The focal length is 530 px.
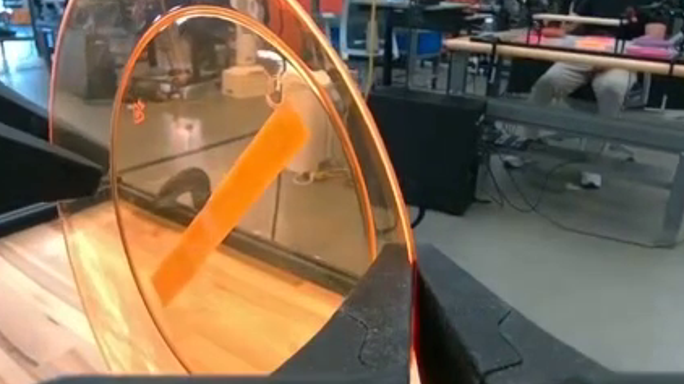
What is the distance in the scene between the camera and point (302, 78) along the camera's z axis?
0.12 m

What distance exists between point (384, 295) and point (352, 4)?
145.85 inches

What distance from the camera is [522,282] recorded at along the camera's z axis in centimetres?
216.0

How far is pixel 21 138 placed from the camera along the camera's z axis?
0.18m

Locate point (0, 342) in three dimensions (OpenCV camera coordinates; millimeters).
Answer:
(-306, 135, 489)

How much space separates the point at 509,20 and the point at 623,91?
77.1 centimetres

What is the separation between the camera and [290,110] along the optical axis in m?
0.13

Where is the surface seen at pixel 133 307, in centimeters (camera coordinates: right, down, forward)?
(-7.1, 3.9, 18.3)

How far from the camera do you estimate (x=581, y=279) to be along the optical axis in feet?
7.19

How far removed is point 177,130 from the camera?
0.539ft

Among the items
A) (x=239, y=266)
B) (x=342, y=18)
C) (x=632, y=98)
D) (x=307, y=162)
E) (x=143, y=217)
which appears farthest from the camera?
(x=342, y=18)

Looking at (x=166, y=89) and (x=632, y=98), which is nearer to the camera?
(x=166, y=89)

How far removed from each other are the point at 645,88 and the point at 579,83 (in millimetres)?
318

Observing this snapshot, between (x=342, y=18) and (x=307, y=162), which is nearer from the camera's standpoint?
(x=307, y=162)

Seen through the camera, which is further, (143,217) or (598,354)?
(598,354)

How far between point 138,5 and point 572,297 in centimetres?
221.0

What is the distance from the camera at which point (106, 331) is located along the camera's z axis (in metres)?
0.19

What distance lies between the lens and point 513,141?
3076 millimetres

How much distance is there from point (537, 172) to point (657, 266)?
1077mm

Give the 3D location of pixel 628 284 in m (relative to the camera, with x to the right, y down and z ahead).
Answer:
(1.201, 0.388, 2.167)

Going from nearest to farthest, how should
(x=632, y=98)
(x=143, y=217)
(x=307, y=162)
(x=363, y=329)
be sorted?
(x=363, y=329) → (x=307, y=162) → (x=143, y=217) → (x=632, y=98)

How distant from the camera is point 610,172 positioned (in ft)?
9.90

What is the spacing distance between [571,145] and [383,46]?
55.46 inches
